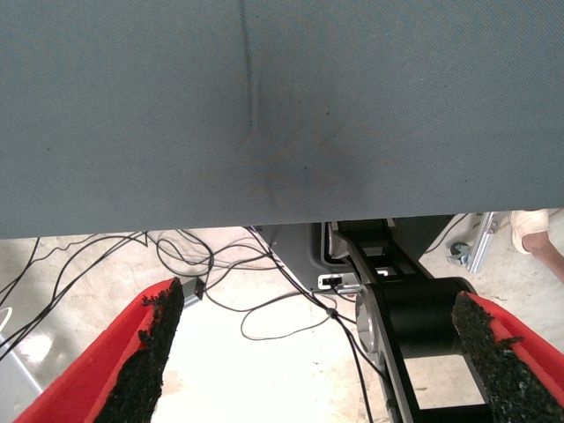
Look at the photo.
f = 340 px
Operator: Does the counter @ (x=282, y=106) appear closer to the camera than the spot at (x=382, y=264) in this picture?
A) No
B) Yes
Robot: B
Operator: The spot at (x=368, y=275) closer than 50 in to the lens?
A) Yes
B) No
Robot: A
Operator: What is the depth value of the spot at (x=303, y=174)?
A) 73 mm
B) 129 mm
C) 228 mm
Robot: C
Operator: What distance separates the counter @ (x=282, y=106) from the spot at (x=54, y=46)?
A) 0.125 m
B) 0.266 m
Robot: A
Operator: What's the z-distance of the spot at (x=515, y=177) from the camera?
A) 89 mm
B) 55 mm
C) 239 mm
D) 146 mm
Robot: C
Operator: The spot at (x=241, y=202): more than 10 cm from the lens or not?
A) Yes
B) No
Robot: A
